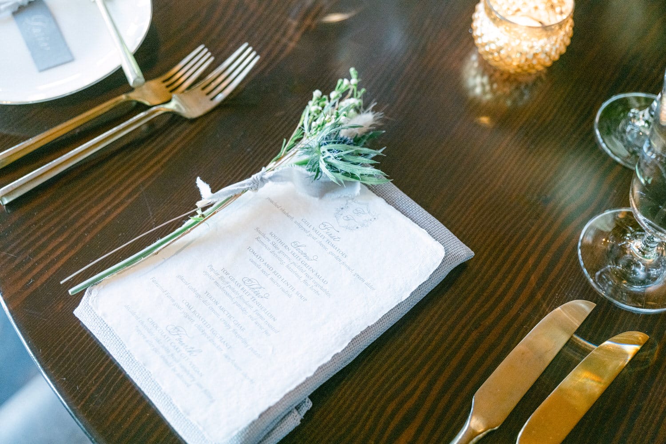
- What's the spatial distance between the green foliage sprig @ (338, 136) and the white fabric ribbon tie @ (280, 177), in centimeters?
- My estimate is 4.6 centimeters.
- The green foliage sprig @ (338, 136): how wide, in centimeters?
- Roughly 6.5 centimeters.
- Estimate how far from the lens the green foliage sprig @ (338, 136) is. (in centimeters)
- Around 52.9 centimeters.
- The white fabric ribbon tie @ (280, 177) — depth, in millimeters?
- Roughly 535 millimeters.
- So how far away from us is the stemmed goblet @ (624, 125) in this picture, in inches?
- Its depth is about 23.3 inches.
